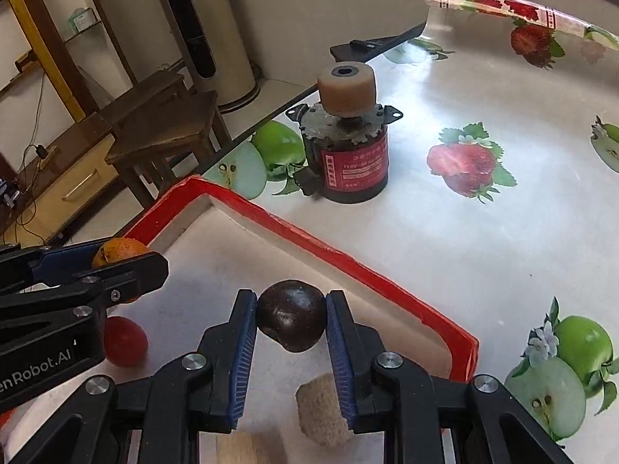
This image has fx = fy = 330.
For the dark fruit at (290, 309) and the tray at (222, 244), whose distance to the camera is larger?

The tray lies farther out.

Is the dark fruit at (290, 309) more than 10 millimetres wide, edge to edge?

yep

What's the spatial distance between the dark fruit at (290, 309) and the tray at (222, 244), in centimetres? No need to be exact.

11 centimetres or so.

